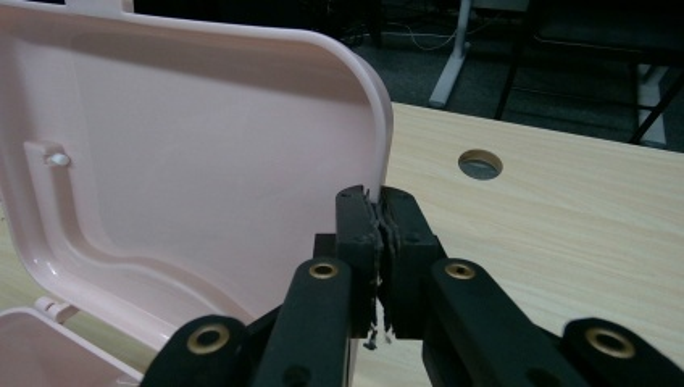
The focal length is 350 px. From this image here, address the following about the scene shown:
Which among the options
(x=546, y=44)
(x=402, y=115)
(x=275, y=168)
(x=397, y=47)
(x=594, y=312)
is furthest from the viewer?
(x=397, y=47)

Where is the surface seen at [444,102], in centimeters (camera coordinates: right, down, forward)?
(41.8, -36.8, 142.1)

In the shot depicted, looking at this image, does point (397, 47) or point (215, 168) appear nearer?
point (215, 168)

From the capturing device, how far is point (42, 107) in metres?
0.200

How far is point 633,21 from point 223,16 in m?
1.419

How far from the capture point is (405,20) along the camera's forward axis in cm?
191.6

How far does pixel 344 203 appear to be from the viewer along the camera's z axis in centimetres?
9.5

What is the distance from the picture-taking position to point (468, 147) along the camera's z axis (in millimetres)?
429

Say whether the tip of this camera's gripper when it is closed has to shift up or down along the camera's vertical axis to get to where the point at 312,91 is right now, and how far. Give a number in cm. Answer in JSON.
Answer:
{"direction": "up", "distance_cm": 4.6}

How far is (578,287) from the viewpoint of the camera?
1.012 ft

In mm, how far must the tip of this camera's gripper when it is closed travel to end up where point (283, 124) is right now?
63

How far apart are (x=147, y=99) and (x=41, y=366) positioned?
0.633 feet

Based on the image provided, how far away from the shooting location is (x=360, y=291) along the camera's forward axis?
7.7 centimetres

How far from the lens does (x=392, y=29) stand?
6.132 feet

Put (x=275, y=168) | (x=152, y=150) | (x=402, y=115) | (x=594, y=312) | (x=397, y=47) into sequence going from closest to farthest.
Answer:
(x=275, y=168) < (x=152, y=150) < (x=594, y=312) < (x=402, y=115) < (x=397, y=47)

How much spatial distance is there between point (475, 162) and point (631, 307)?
203mm

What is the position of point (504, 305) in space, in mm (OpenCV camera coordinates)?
(28, 19, 60)

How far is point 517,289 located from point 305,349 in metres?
0.313

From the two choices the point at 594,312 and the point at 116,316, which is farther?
the point at 594,312

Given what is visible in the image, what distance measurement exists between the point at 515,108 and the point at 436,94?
12.33 inches

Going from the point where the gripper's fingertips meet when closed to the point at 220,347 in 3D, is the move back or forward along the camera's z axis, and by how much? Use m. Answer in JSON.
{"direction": "back", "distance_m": 0.057}

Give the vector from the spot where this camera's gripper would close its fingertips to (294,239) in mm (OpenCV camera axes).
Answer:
(-31, 15, 53)

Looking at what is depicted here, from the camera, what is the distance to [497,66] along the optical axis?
156.2cm

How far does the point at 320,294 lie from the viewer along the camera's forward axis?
0.209ft

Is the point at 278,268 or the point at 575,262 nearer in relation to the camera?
the point at 278,268

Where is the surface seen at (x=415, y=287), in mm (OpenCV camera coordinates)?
(16, 21, 76)

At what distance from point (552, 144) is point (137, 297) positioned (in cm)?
44.7
